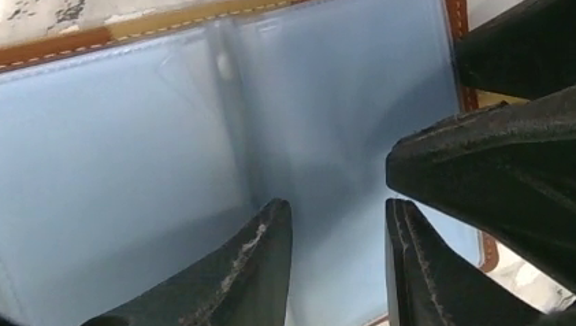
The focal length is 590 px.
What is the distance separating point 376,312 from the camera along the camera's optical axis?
0.590 ft

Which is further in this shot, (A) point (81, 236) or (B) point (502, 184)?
(A) point (81, 236)

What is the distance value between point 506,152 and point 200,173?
0.07 m

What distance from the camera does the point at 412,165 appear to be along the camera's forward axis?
13.5 cm

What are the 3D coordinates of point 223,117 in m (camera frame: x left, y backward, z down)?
(0.015, -0.148, -0.011)

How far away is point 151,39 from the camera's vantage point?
0.456ft

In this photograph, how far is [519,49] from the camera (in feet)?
0.50

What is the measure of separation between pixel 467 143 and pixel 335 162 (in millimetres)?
47

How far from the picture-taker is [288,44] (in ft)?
0.48

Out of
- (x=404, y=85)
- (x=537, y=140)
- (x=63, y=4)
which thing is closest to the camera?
(x=537, y=140)

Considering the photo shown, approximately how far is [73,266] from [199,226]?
0.095 feet

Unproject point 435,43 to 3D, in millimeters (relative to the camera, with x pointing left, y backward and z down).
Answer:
(-42, -163, -34)

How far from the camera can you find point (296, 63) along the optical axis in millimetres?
149

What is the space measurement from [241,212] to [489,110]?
6.9cm

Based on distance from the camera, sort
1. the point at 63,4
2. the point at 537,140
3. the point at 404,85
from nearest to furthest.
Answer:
the point at 537,140 → the point at 63,4 → the point at 404,85

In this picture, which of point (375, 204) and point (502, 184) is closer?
point (502, 184)

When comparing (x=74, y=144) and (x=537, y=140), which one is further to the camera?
(x=74, y=144)

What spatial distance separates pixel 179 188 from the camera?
0.15 metres

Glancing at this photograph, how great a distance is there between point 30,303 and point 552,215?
4.55 inches

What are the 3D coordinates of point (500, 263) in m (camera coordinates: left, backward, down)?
(-0.079, -0.213, 0.037)

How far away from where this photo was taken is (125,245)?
0.479 feet

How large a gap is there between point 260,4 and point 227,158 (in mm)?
39

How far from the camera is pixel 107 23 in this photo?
5.35 inches
